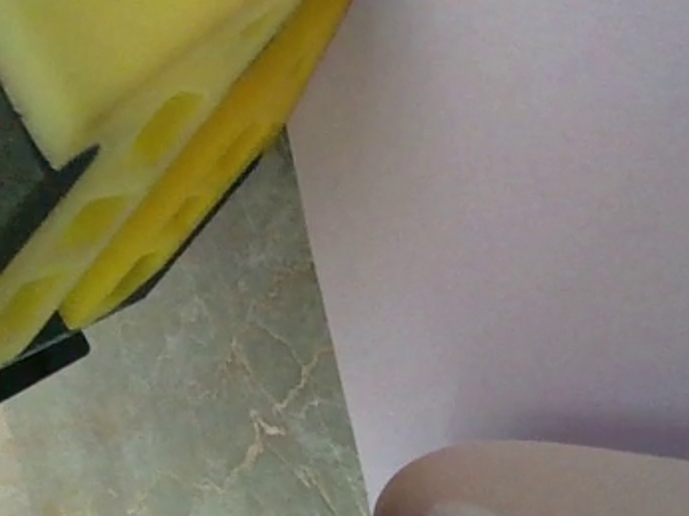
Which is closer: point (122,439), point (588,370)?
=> Point (588,370).
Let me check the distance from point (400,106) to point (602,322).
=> 3.6 cm.
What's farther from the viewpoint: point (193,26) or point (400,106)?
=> Point (400,106).
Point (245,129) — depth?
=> 10.7 cm.
